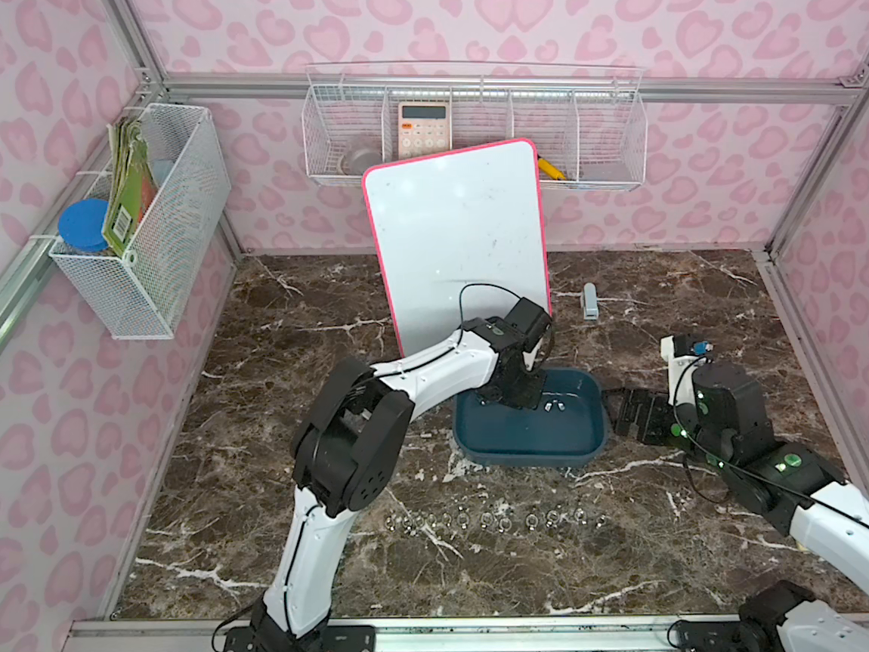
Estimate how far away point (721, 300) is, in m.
1.142
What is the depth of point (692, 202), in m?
1.181
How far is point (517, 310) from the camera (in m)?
0.808
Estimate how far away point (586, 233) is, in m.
1.248
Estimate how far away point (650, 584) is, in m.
0.807
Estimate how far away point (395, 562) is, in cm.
82.7
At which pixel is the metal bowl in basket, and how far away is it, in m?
(353, 162), 0.947 m
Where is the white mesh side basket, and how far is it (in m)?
(144, 292), 0.742 m
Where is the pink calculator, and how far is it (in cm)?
(423, 127), 96.1 cm
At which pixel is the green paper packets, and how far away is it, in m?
(140, 195), 0.747 m
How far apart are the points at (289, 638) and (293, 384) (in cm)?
47.1
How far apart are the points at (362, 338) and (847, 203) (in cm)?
94.9
